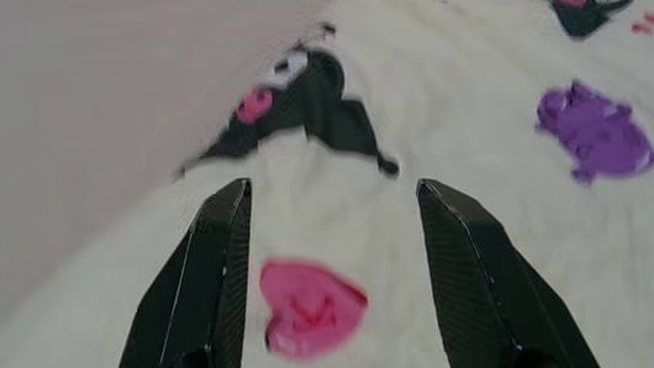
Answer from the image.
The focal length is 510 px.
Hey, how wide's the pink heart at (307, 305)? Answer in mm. approx. 58 millimetres
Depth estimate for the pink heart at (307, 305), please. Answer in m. approx. 0.305 metres
